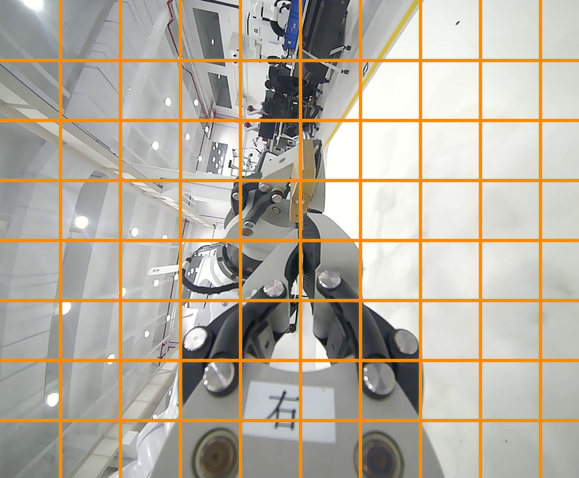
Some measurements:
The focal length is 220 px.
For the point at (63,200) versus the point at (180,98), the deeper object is the point at (180,98).
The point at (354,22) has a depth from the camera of two hundred eighty-three centimetres.
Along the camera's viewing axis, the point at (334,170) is fifty-two centimetres out.
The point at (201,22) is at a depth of four hundred eighty-five centimetres.
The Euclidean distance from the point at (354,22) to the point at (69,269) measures five hundred sixty-five centimetres.
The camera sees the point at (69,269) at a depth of three hundred eighteen centimetres.
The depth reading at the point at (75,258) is three hundred twenty-six centimetres.
